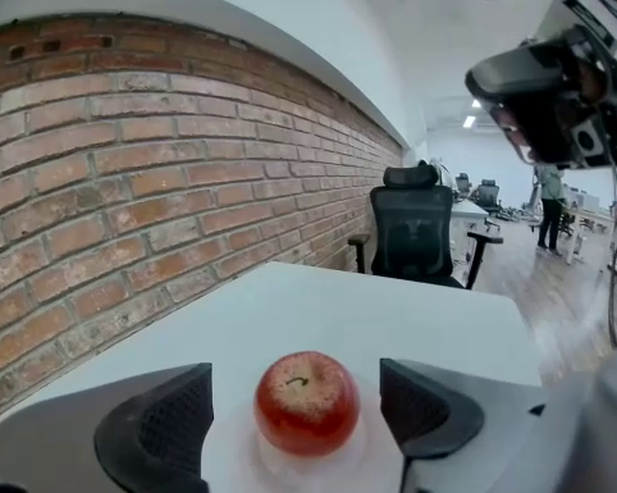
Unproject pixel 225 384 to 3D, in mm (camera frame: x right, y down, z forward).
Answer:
(-102, 168, 187)

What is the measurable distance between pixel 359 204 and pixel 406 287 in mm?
949

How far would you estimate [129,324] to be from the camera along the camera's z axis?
0.268 metres

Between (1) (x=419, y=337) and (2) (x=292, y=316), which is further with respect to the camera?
(2) (x=292, y=316)

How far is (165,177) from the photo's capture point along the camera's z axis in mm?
339

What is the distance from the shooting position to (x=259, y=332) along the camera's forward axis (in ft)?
0.916

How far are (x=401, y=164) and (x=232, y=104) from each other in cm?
256.3

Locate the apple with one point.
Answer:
(307, 402)

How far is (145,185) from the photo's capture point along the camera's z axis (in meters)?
0.306

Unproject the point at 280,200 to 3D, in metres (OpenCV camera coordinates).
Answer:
(-0.089, -0.153, 0.630)

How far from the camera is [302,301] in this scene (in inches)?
13.78

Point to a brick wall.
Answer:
[120, 193]

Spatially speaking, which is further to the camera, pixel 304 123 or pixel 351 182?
pixel 351 182

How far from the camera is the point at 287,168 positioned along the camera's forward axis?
2.144 feet

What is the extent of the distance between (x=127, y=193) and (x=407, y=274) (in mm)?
1227

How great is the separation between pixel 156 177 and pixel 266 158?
1.086 ft

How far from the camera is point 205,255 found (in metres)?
0.418

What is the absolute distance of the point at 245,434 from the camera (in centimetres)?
12.8

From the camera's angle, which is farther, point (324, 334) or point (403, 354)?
point (324, 334)
